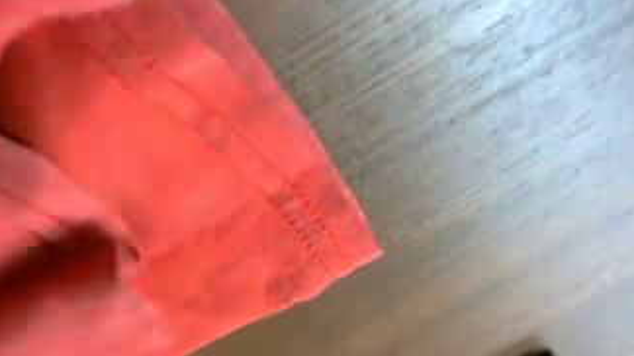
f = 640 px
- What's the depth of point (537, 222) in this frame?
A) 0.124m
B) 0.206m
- B
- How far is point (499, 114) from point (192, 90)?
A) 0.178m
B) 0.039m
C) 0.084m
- C
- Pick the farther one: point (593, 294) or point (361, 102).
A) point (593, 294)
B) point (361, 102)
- A
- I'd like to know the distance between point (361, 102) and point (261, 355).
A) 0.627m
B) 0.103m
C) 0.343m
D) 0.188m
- B
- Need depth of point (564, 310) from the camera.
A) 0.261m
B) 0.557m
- A
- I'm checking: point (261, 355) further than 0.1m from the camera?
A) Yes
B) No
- A
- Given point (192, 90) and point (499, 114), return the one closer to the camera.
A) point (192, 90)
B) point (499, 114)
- A
